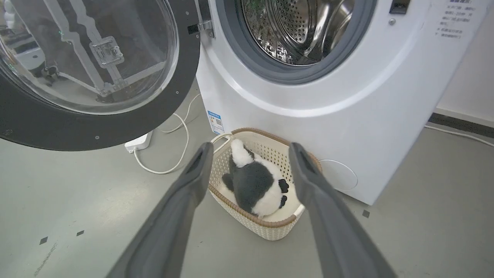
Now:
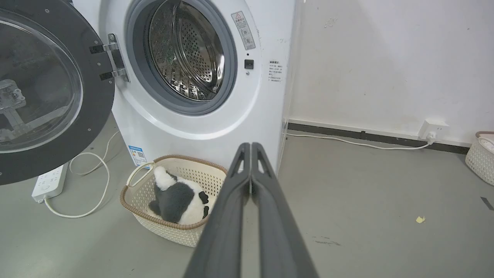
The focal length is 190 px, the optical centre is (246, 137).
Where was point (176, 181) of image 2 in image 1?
[253, 160]
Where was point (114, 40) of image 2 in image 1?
out of view
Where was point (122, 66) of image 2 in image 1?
[208, 18]
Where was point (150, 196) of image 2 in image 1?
[224, 168]
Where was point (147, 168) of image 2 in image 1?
[225, 139]
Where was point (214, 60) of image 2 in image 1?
[314, 12]
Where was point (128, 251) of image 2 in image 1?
[199, 221]
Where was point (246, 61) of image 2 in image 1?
[395, 1]
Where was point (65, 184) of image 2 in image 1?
[151, 139]
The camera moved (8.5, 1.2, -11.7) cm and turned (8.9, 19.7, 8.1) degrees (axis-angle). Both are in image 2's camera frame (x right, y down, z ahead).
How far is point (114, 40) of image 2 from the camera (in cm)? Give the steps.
Same point in image 1: out of view, so can't triangulate
Estimated depth ~ 53.8 cm
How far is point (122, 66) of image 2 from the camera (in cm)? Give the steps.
Same point in image 1: (208, 18)
Lens distortion: small
Without the rotation = (208, 18) rotated by (-8.9, -19.7, -8.1) degrees = (122, 53)
Shift in y = 53 - 66 = -13 px
Pixels from centre = 53 - 137 = -84 px
Depth = (focal length * move down - pixels from centre * move ahead) / shift = (190 * 1.2 - (-84) * (-11.7)) / (-13) = (228 - 982.8) / (-13) = -754.8 / (-13) = 58.1 cm
